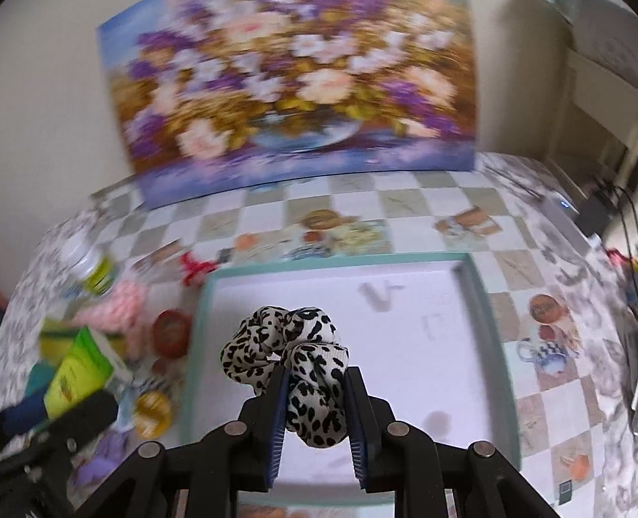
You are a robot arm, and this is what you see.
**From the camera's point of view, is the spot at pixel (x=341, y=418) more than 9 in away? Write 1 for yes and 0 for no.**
0

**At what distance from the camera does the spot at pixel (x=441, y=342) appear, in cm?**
Its depth is about 25.3 cm.

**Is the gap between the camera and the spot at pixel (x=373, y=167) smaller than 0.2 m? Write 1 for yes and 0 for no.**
0

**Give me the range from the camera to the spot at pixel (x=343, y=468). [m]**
It's 0.191 m away.

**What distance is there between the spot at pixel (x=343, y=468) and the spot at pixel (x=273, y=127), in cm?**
It comes to 43.8 cm.

